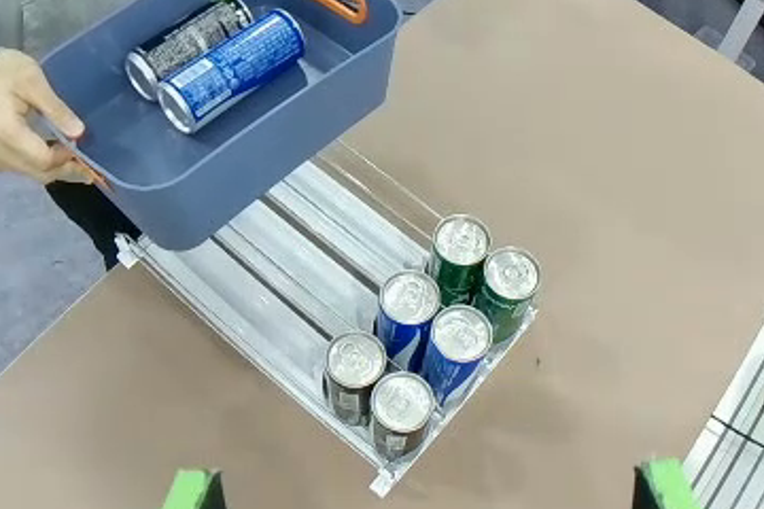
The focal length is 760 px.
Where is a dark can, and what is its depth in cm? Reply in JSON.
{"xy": [223, 18], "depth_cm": 65.0}
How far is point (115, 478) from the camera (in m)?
0.670
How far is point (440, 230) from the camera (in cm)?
68.2
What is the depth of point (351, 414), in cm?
67.0
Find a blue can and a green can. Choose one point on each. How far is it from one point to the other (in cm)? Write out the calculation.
Blue can: pixel (242, 64), depth ~ 62.7 cm
Green can: pixel (510, 276), depth ~ 66.6 cm
Offset across the image ~ 29.3 cm
Depth offset = 66.6 - 62.7 = 3.9 cm
Total distance = sqrt(offset across the image**2 + depth offset**2) = sqrt(29.3**2 + 3.9**2) = 29.6 cm
